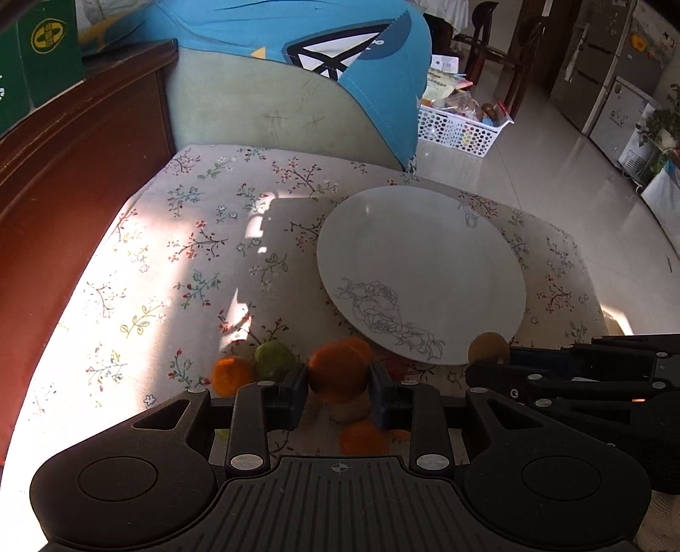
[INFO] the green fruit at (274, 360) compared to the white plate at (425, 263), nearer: the green fruit
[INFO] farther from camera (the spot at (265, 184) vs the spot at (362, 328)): the spot at (265, 184)
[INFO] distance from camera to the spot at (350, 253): 28.1 cm
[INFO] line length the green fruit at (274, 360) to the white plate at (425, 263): 16.8 cm
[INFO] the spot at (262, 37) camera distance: 25.1 cm
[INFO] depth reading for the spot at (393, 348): 22.8 cm
